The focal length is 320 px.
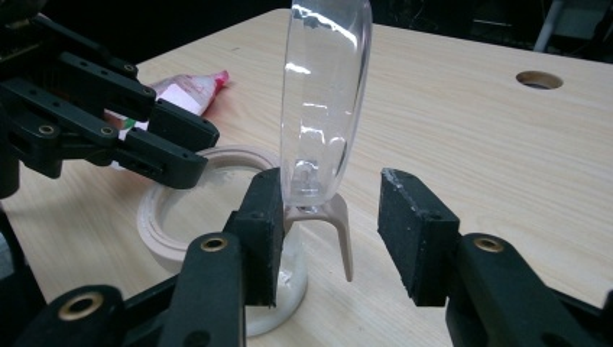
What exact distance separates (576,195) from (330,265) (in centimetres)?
20.9

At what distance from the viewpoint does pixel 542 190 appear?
261mm

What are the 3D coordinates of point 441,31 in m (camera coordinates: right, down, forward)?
(0.753, -0.789, 1.734)

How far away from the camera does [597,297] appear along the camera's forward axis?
19.5cm

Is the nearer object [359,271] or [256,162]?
[256,162]

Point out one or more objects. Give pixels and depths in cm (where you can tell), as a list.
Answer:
- lid (326, 94): 8.6 cm
- beige hinge (340, 223)

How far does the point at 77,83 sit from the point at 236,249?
0.17m

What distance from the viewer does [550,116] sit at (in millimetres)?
333

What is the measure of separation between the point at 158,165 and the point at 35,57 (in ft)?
0.27

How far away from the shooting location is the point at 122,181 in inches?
12.55

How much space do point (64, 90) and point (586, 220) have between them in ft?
1.19

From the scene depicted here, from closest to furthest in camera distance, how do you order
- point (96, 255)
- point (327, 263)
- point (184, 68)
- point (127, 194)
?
point (327, 263) → point (96, 255) → point (127, 194) → point (184, 68)

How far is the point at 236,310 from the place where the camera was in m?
0.05

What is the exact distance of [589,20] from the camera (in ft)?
4.07

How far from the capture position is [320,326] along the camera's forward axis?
0.20m

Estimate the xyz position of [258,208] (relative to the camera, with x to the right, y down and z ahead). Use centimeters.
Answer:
(-1.1, 0.9, 7.5)

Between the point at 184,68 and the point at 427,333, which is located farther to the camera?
the point at 184,68

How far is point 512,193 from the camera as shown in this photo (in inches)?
10.28
